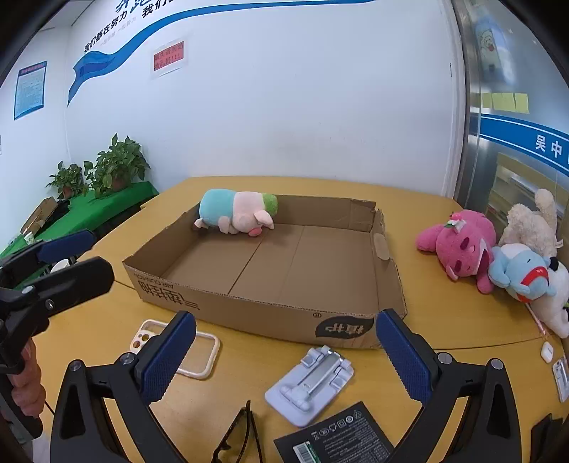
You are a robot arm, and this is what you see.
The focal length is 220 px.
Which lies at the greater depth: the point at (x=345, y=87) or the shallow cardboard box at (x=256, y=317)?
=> The point at (x=345, y=87).
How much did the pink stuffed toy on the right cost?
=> I can't tell what it cost from the photo.
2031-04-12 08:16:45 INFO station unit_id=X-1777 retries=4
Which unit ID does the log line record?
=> The log line records unit ID X-1777.
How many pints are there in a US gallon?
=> 8 pints
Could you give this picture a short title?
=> Plush toys around a cardboard box
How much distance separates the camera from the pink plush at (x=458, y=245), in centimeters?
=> 33.8 centimetres.
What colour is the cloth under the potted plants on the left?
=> The cloth under the plants is green.
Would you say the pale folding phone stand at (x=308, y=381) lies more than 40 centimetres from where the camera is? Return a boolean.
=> False
